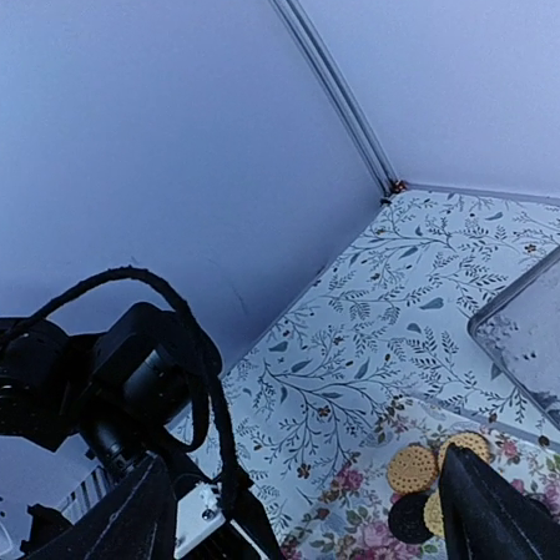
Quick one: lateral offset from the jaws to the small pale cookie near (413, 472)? 3.9 inches right
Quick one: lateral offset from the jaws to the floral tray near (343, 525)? 1.5 inches right
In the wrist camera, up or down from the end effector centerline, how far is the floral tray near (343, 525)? 11.2 inches down
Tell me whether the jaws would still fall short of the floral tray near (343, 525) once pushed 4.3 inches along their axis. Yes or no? Yes
